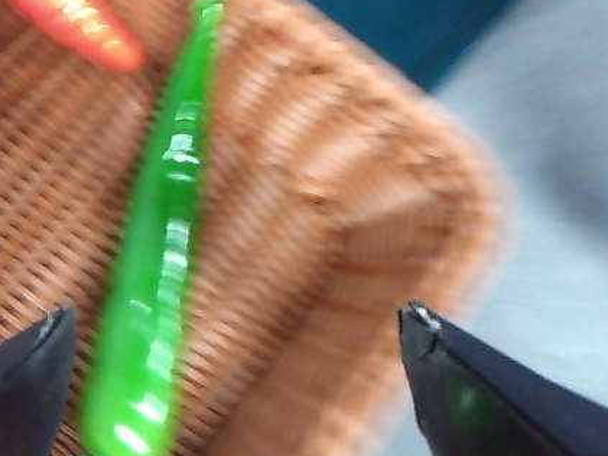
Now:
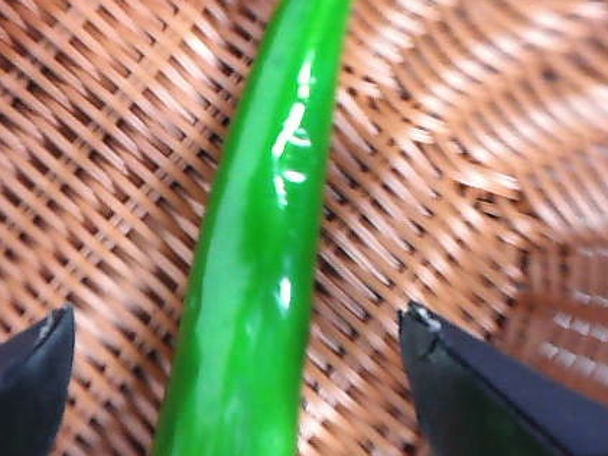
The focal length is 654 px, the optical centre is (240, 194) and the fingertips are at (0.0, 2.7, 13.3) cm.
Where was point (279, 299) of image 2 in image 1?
[177, 254]
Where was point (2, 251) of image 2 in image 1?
out of view
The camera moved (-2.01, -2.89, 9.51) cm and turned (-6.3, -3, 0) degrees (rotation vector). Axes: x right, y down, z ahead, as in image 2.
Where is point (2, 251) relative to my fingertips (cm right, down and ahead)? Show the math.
Same point in image 1: out of view, so can't triangulate
Estimated depth ≈ 17.3 cm
Right of the camera = (x − centre x) × depth / focal length = (2 − 240) × 17.3 / 654 = -6.3 cm
Down from the camera = (y − centre y) × depth / focal length = (251 − 194) × 17.3 / 654 = 1.5 cm
Offset = (right, down, depth) − fingertips = (-6.3, 1.5, 17.3) − (0.0, 2.7, 13.3) = (-6.3, -1.2, 4.0) cm
Would closing now pinch that exact spot? no
